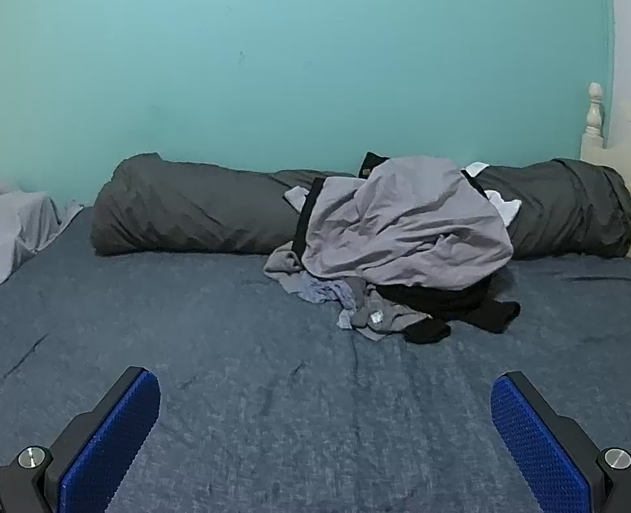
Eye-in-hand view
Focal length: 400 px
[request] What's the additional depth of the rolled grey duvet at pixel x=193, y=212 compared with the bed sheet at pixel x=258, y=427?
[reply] approx. 50.4 centimeters
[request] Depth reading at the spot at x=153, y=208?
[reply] approx. 105.5 centimeters
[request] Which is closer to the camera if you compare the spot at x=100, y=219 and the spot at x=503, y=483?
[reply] the spot at x=503, y=483
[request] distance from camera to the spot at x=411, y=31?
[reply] approx. 101.6 centimeters
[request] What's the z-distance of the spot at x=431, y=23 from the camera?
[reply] approx. 100.0 centimeters
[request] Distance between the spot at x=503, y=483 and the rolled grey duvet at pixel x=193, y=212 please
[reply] approx. 96.6 centimeters
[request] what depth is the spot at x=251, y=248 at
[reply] approx. 110.7 centimeters
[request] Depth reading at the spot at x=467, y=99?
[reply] approx. 109.1 centimeters
